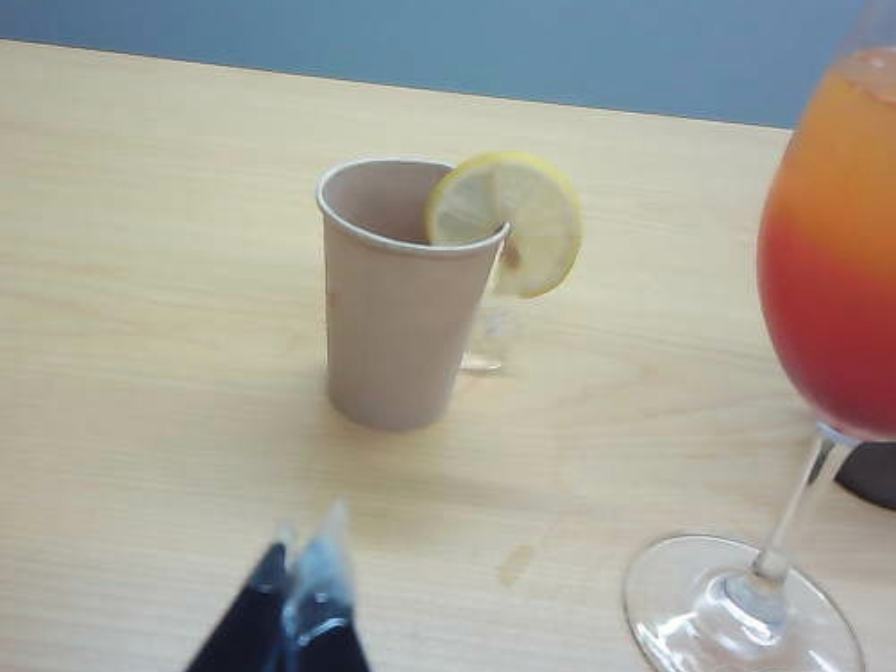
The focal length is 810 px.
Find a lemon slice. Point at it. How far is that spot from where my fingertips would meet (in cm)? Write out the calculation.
Where the fingertips would meet: at (293, 577), depth: about 9.5 cm
Lemon slice: at (498, 188), depth: about 29.5 cm
Forward = object depth - fingertip depth = 29.5 - 9.5 = 20.0 cm
Right of the fingertips: about 5.5 cm
Down from the fingertips: about -6.1 cm
Straight-line distance = sqrt(forward^2 + right^2 + down^2) = sqrt(20.0^2 + 5.5^2 + (-6.1)^2) = 21.6 cm
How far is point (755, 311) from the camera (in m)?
0.435
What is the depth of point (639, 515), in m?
0.303
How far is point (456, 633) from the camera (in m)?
0.254
